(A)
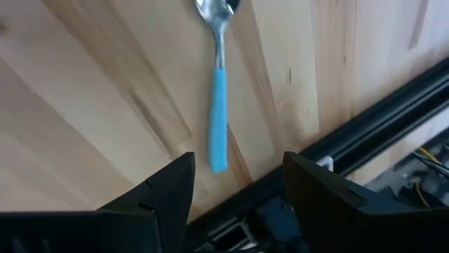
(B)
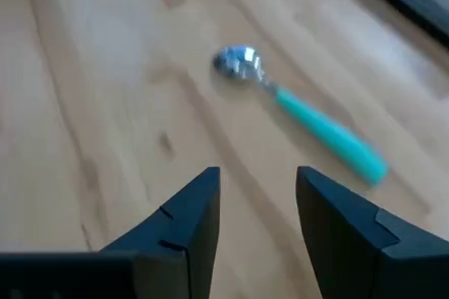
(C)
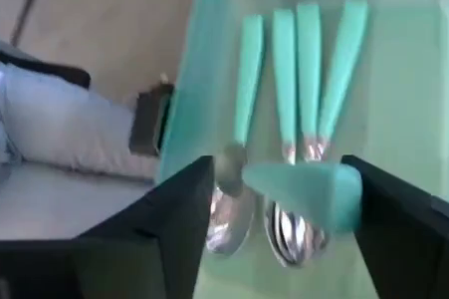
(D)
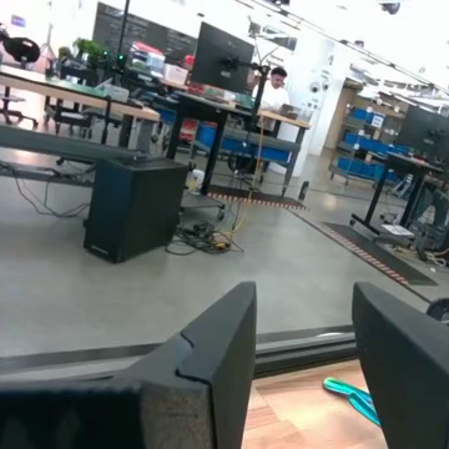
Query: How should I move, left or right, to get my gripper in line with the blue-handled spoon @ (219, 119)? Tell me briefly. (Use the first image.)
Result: Left, I think.
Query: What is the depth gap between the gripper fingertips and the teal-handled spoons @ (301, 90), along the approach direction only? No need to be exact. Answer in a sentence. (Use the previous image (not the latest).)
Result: That'd be 14 centimeters.
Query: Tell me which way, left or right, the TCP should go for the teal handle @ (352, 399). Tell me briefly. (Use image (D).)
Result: From what I can see, right.
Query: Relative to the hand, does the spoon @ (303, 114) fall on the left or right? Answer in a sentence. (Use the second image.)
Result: I'm going with right.
